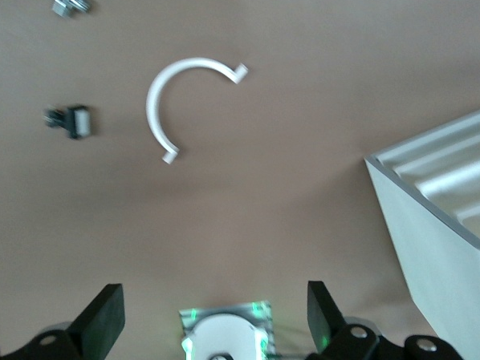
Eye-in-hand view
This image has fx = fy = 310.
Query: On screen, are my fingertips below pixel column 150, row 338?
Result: no
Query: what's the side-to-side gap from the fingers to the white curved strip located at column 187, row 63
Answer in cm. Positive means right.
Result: -6.4
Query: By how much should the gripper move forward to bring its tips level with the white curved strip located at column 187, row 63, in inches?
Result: 12.6
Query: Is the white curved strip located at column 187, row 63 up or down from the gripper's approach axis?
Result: up
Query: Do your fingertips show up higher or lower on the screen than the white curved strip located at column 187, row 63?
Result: lower
